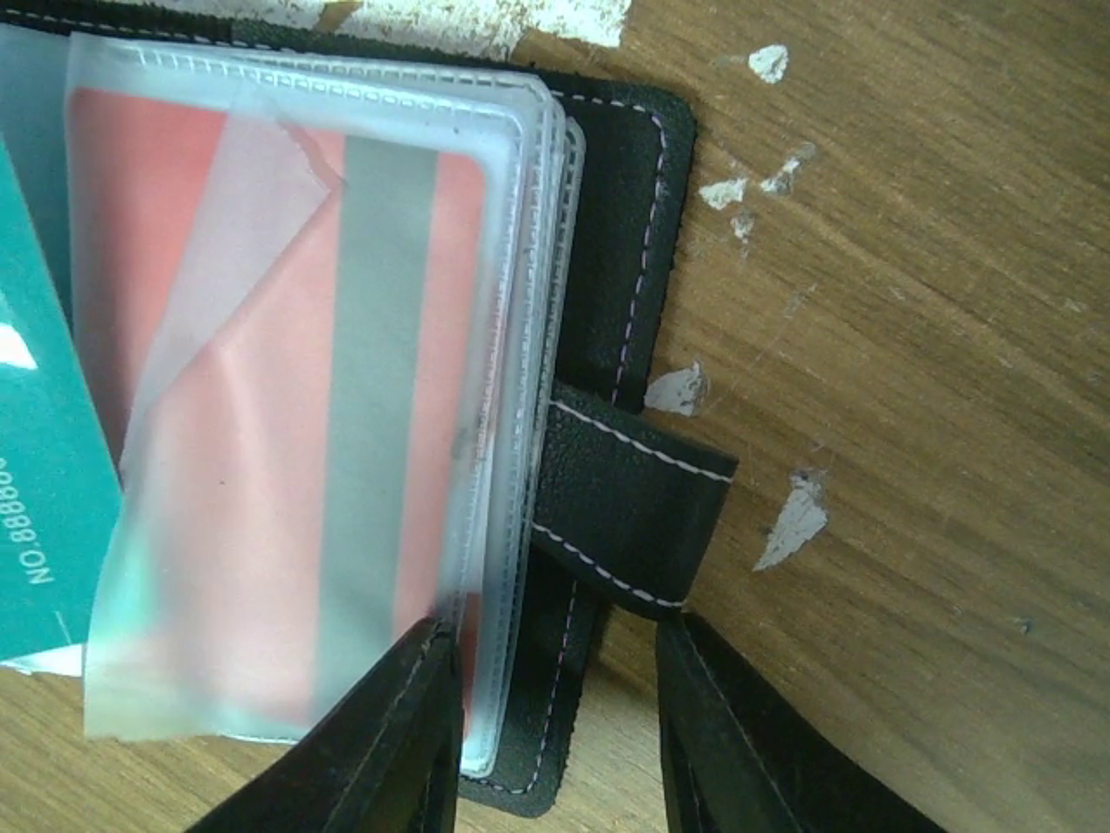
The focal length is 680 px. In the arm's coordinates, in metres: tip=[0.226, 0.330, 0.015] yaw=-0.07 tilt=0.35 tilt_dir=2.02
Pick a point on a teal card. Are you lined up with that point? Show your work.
Teal card: pixel (35, 452)
Going straight down, the gripper lands at: (562, 648)
Gap right in the image ~ -0.066 m
Gap up in the image ~ 0.030 m
Image right, in the arm's axes = (cos(yaw), sin(yaw)) = (cos(-0.07), sin(-0.07)) = (0.998, -0.070)
Image up, in the arm's axes = (-sin(yaw), cos(yaw)) = (0.070, 0.998)
Move = gap right * image right + gap up * image up = -0.066 * (0.998, -0.070) + 0.030 * (0.070, 0.998) = (-0.064, 0.035) m
New position = tip + move = (0.226, 0.330) + (-0.064, 0.035) = (0.162, 0.365) m
Length of the move = sqrt((-0.064)**2 + 0.035**2) = 0.073 m
Lined up (within 0.02 m)? 0.073 >= 0.02, so no
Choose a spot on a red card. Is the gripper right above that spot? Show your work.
Red card: pixel (278, 400)
Going straight down, the gripper lands at: (562, 648)
Gap right in the image ~ -0.035 m
Gap up in the image ~ 0.038 m
Image right, in the arm's axes = (cos(yaw), sin(yaw)) = (cos(-0.07), sin(-0.07)) = (0.998, -0.070)
Image up, in the arm's axes = (-sin(yaw), cos(yaw)) = (0.070, 0.998)
Move = gap right * image right + gap up * image up = -0.035 * (0.998, -0.070) + 0.038 * (0.070, 0.998) = (-0.032, 0.040) m
New position = tip + move = (0.226, 0.330) + (-0.032, 0.040) = (0.194, 0.370) m
Length of the move = sqrt((-0.032)**2 + 0.040**2) = 0.051 m
Lined up (within 0.02 m)? 0.051 >= 0.02, so no
